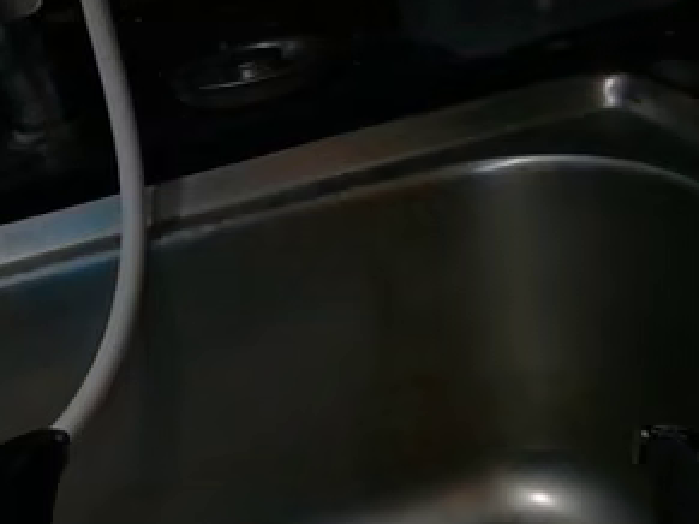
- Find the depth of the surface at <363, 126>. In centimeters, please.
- 46.6 centimeters
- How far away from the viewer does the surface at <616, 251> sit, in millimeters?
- 425 millimeters
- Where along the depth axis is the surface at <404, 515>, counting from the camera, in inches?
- 19.9 inches
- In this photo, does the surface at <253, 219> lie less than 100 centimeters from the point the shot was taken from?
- yes
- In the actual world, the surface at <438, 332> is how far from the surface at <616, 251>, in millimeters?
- 93 millimeters
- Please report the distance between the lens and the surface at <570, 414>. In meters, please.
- 0.474 meters
